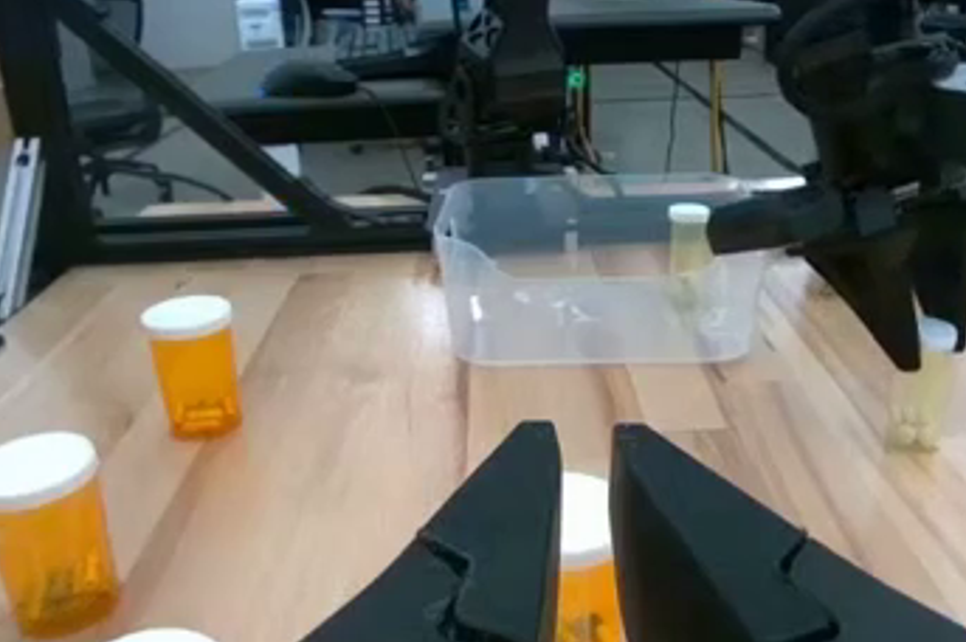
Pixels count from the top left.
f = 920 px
### Are the gripper fingertips closer than 0.23 m to the white cap located at <35, 468>? Return a boolean.
False

